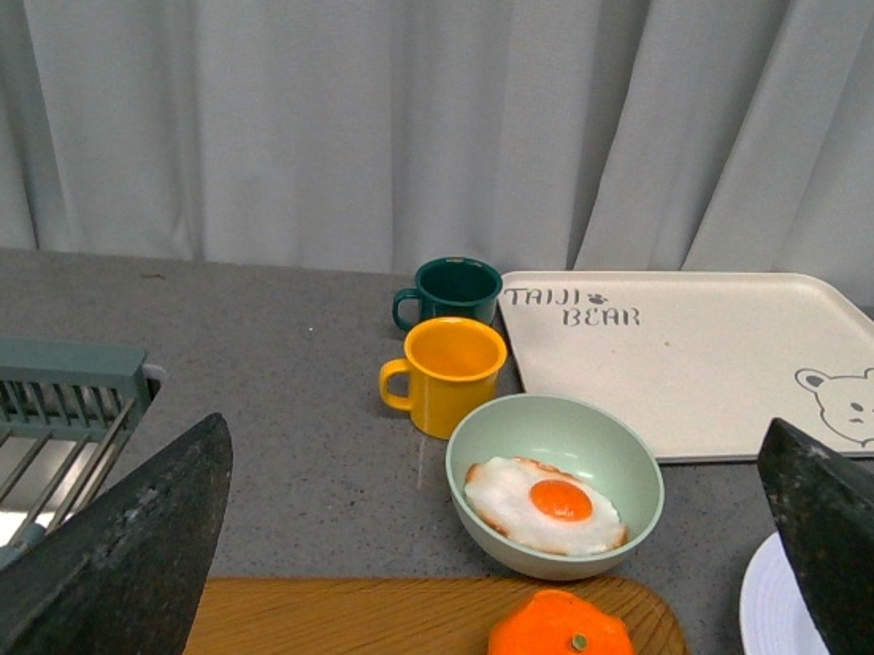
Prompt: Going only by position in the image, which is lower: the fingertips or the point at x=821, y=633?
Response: the point at x=821, y=633

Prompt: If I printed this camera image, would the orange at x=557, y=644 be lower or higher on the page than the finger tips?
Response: lower

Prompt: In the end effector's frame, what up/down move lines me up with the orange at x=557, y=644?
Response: down: 20.6 cm

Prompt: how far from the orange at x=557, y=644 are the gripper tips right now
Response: 23.3 cm

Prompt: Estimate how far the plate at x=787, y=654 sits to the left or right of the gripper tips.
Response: right: 18.0 cm

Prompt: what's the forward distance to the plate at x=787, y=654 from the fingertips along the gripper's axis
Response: 12.2 cm

